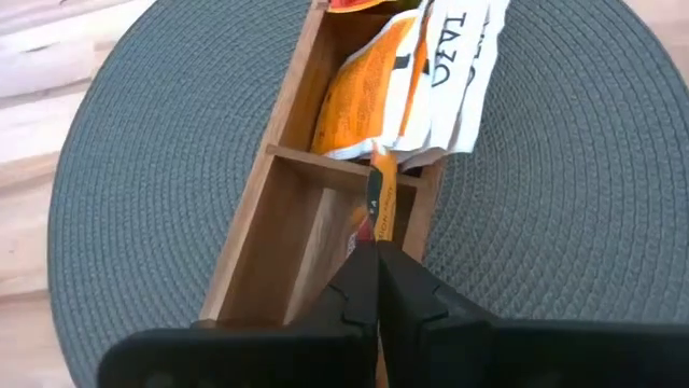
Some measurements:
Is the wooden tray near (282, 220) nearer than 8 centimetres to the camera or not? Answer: no
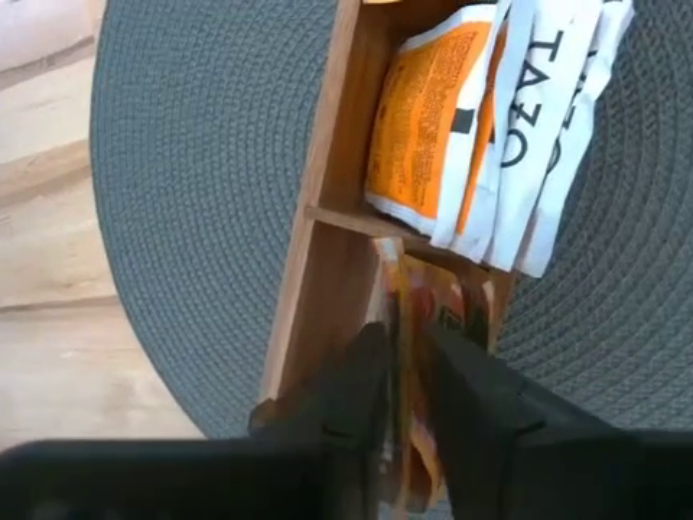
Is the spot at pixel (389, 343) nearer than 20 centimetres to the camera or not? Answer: yes
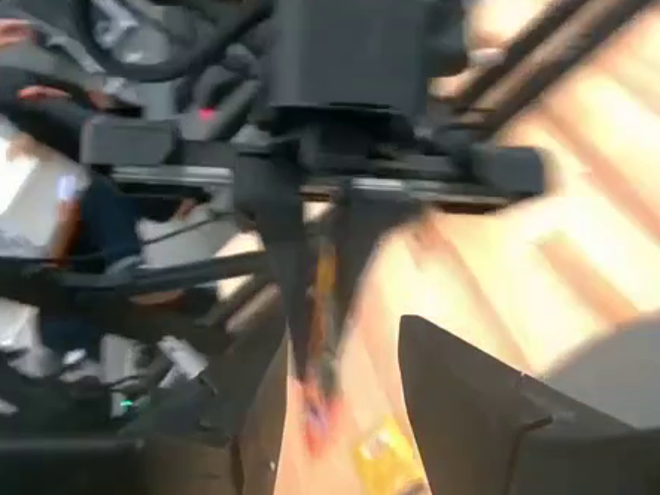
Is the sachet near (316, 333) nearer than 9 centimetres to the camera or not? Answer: no
